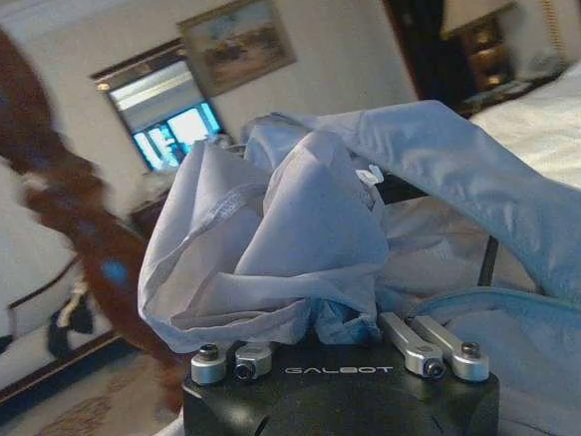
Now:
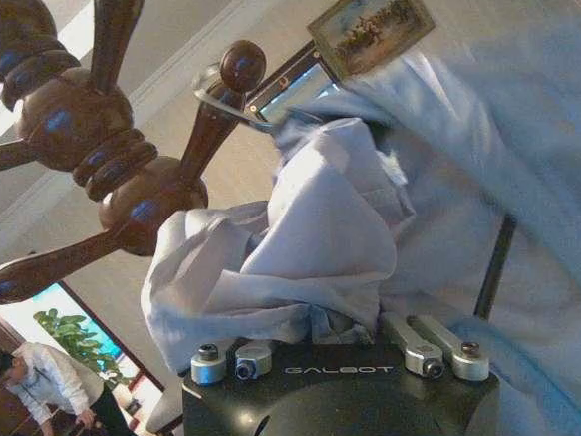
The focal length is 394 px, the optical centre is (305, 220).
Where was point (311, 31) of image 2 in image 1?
[180, 29]
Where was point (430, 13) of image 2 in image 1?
[292, 47]
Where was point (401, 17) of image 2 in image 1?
[268, 43]
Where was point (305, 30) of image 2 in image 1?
[174, 26]
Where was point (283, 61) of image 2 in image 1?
[145, 49]
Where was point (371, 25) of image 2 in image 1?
[239, 42]
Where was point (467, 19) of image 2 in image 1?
[323, 62]
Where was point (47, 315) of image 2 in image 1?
out of view
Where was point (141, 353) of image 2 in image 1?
out of view
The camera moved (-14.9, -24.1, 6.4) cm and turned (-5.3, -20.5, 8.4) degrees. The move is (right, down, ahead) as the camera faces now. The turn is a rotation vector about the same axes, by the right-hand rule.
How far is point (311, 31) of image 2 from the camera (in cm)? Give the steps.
Same point in image 1: (180, 29)
Lens distortion: small
Corrected for the turn = (180, 29) rotated by (5.3, 20.5, -8.4) degrees = (294, 5)
Shift in y = 5 - 31 = -26 px
Pixels from centre = 5 - 220 = -215 px
Depth = (focal length × move down - pixels from centre × move ahead) / shift = (394 × (-24.1) - (-215) × 6.4) / (-26) = (-9495.4 - (-1376)) / (-26) = -8119.4 / (-26) = 312.3 cm
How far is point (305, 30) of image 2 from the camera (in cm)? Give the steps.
Same point in image 1: (174, 26)
Lens distortion: small
Corrected for the turn = (174, 26) rotated by (5.3, 20.5, -8.4) degrees = (288, 4)
Shift in y = 4 - 30 = -26 px
Pixels from centre = 4 - 220 = -216 px
Depth = (focal length × move down - pixels from centre × move ahead) / shift = (394 × (-24.1) - (-216) × 6.4) / (-26) = (-9495.4 - (-1382.4)) / (-26) = -8113 / (-26) = 312.0 cm
